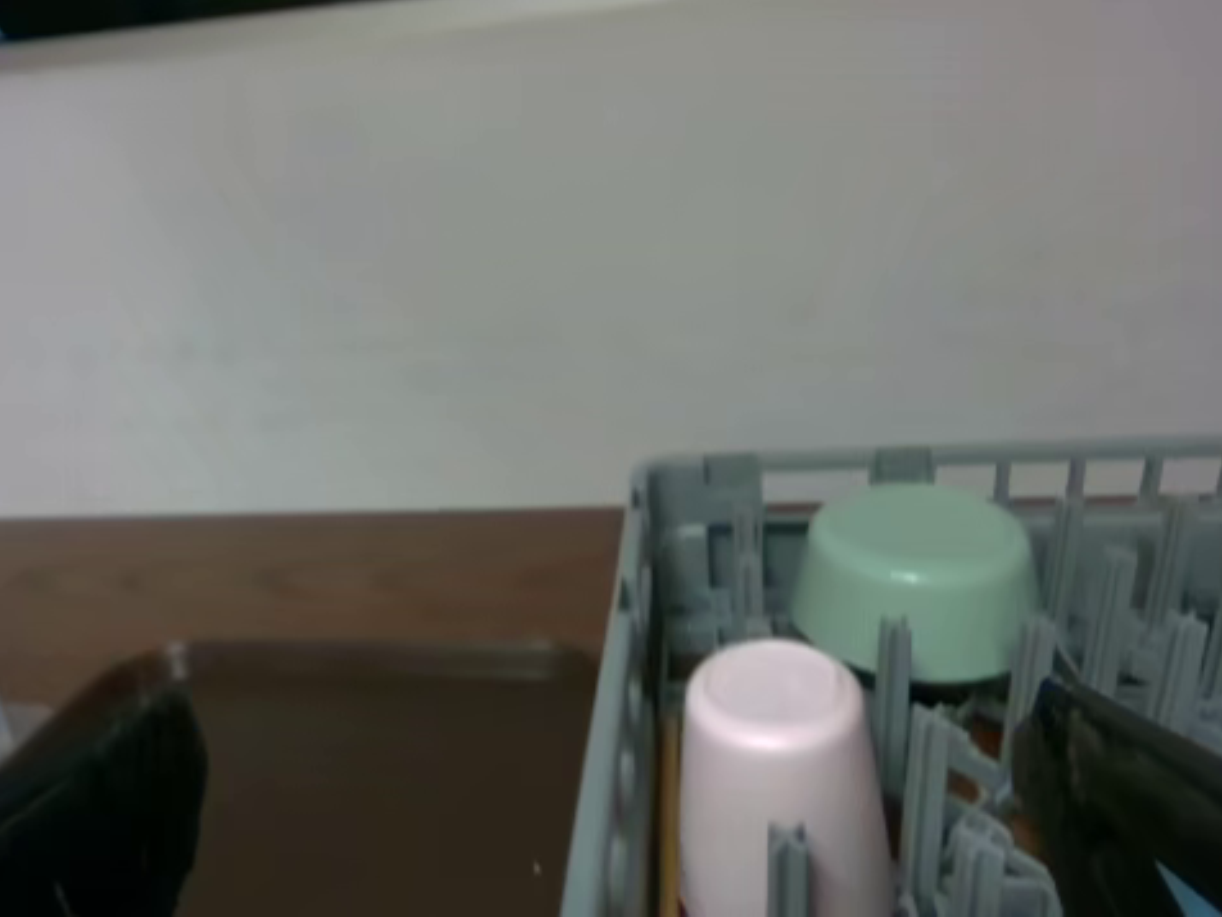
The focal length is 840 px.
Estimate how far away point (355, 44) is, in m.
0.57
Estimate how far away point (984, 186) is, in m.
0.55
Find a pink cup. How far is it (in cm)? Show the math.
Location: (771, 761)
Edge pixels: (679, 778), (876, 778)
Apparent span = 876 - 679 = 197 px
Physical span ≈ 6.3 cm
Depth = focal length * physical span / apparent span = 840 * 6.3 / 197 = 26.9 cm
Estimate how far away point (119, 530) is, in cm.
70.1
